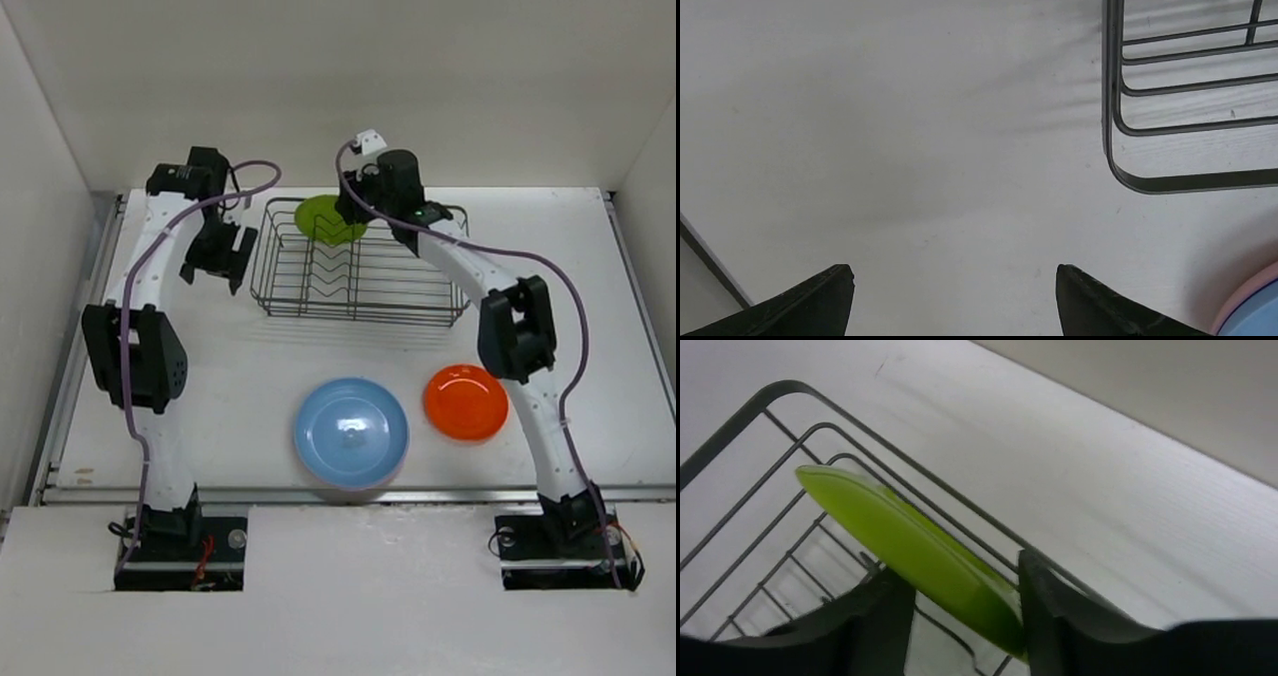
the pink plate at pixel column 1244, row 290 lateral position vs fingertips: right by 0.214 m
range to the pink plate at pixel column 1244, row 290: 0.306 m
